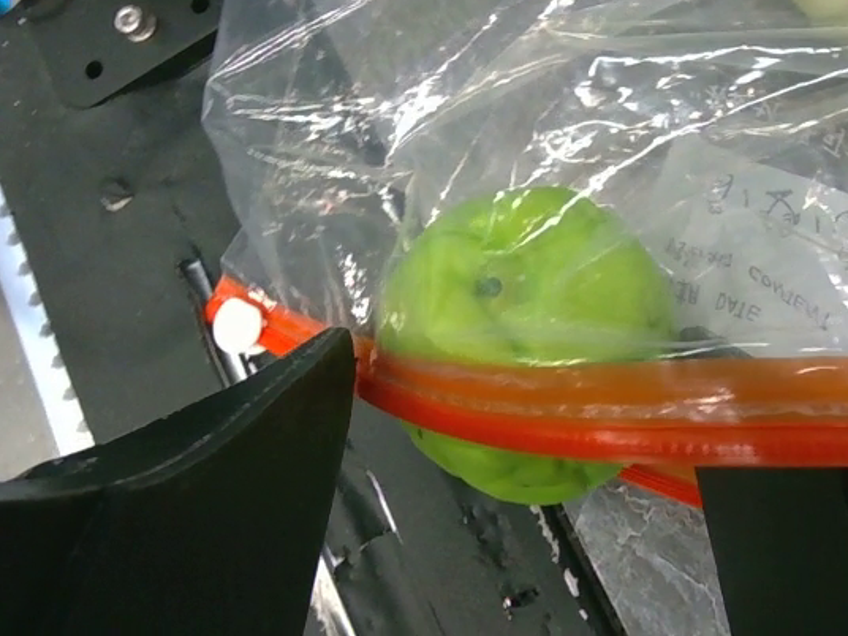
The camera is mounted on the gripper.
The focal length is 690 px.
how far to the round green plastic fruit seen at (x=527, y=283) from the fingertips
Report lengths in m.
0.021 m
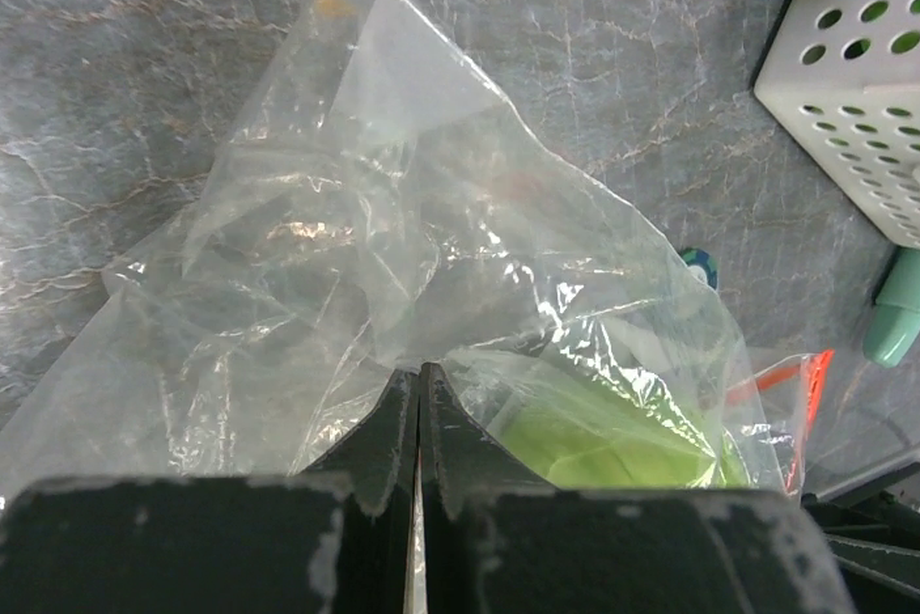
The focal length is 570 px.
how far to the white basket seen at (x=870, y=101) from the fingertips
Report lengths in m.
0.201 m
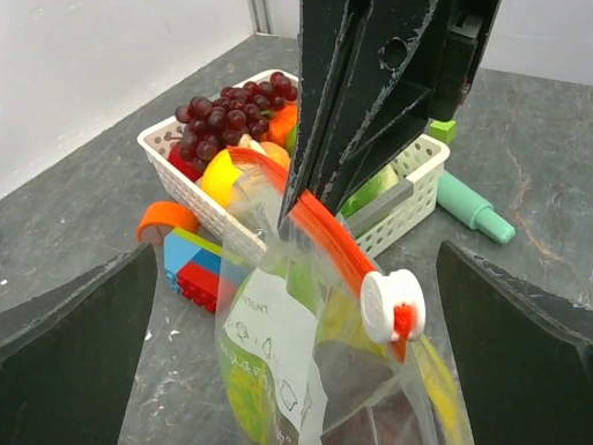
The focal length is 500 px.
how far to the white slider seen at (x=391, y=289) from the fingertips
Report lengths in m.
0.045 m
